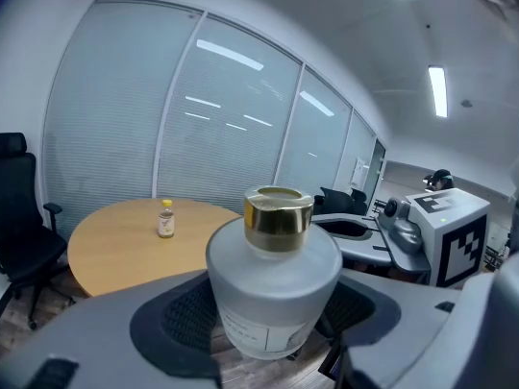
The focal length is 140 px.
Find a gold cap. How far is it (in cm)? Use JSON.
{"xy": [278, 213], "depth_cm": 4.8}
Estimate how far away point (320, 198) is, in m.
0.96
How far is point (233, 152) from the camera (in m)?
1.21
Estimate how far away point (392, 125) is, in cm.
276.4
